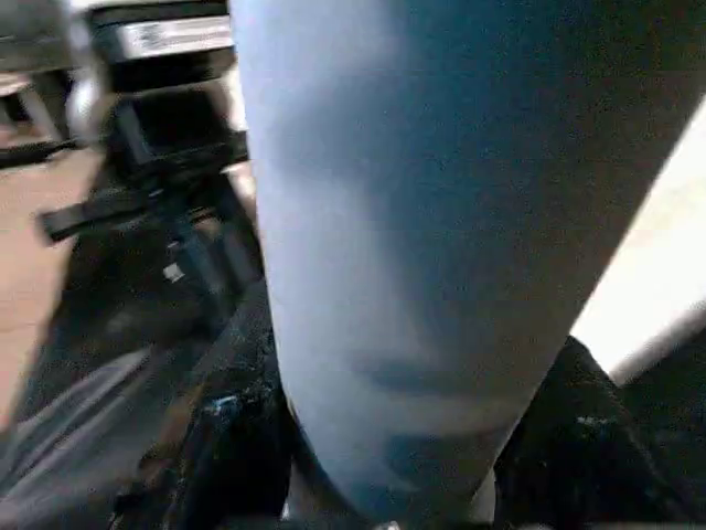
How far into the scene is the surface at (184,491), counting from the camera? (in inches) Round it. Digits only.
2
